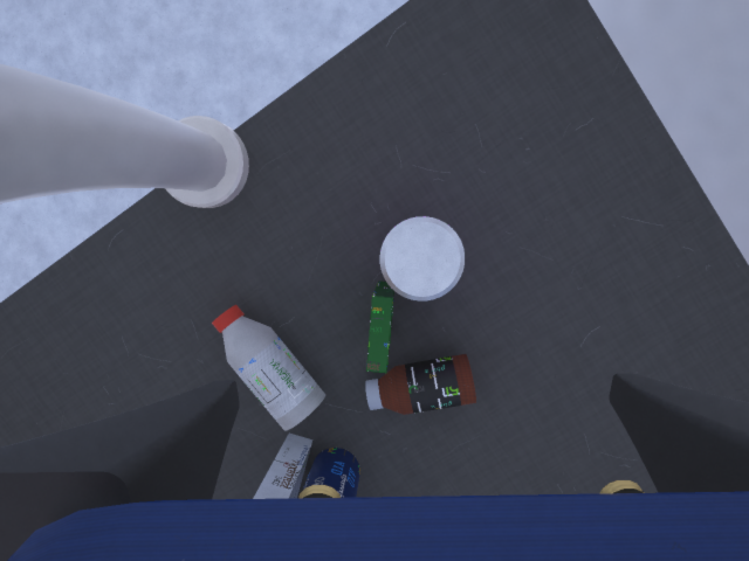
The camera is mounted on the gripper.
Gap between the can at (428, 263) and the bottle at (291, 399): 13.2 centimeters
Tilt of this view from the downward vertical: 8 degrees
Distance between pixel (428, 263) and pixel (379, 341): 8.1 centimeters
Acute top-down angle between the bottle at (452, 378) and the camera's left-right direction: 11 degrees
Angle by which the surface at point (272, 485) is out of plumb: 0 degrees
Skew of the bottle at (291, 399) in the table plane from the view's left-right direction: 51 degrees
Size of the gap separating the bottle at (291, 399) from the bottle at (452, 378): 4.4 centimeters
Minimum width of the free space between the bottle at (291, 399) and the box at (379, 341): 7.0 centimeters
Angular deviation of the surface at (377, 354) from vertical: 90 degrees
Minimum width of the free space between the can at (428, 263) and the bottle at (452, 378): 7.7 centimeters
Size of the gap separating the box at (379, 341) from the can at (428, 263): 0.7 centimeters
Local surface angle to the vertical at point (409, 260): 90 degrees
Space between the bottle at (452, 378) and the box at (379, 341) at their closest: 1.9 centimeters
